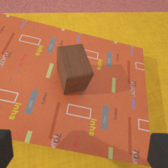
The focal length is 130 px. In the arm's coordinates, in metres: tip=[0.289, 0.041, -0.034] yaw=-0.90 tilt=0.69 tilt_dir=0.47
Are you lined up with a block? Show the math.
Block: pixel (73, 68)
Where the gripper would land, going straight down: (72, 145)
Offset right in the picture ≈ -0.006 m
Offset up in the picture ≈ 0.053 m
Picture right, in the arm's axes = (cos(yaw), sin(yaw)) = (cos(-0.90), sin(-0.90)) = (0.622, -0.783)
Picture up, in the arm's axes = (-sin(yaw), cos(yaw)) = (0.783, 0.622)
Move = offset right * picture right + offset up * picture up = -0.006 * (0.622, -0.783) + 0.053 * (0.783, 0.622) = (0.038, 0.038) m
Goal = tip + move = (0.289, 0.041) + (0.038, 0.038) = (0.327, 0.079) m
Distance to move = sqrt(0.038^2 + 0.038^2) = 0.054 m
Lined up (within 0.02 m)? 0.054 >= 0.02, so no
